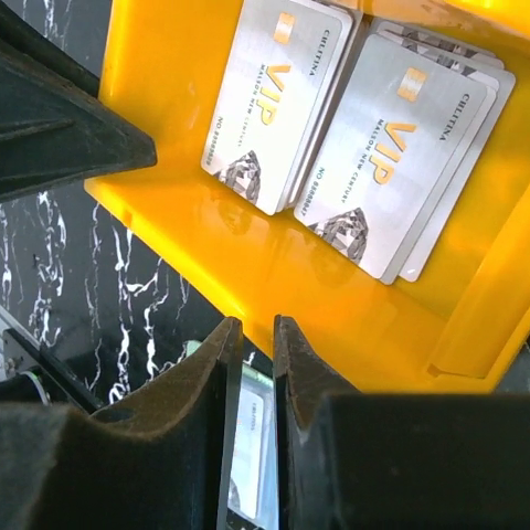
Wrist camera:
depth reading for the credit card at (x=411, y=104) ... 7.2 inches.
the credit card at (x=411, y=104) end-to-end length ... 3.3 inches.
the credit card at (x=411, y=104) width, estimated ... 2.0 inches.
